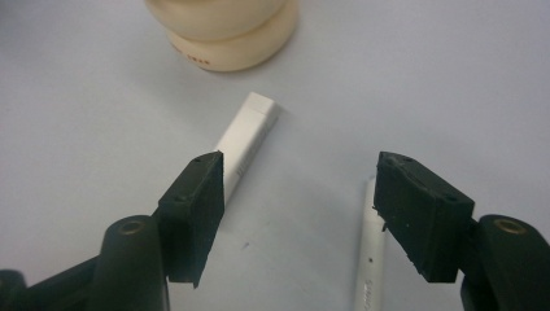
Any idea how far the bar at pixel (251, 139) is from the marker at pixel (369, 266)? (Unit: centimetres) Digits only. 9.8
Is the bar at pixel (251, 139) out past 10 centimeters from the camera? yes
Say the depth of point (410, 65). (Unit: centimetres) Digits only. 19.6
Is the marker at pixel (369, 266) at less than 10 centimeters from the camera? no
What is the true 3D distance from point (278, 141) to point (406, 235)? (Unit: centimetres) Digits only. 11.8
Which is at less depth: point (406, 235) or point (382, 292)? point (406, 235)
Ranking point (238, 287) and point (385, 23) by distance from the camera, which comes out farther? point (385, 23)
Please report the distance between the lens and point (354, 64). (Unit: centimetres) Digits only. 20.2
